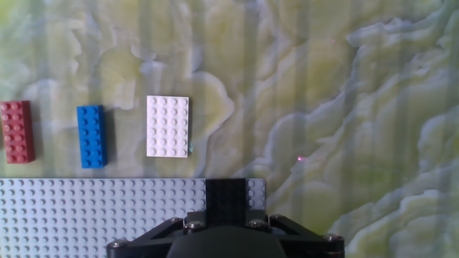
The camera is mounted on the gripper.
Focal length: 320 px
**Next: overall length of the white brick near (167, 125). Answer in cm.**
4.8 cm.

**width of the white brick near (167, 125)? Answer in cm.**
3.3 cm.

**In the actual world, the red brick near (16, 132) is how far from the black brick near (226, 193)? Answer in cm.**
16.5 cm.

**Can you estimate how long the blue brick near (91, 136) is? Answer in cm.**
4.7 cm.

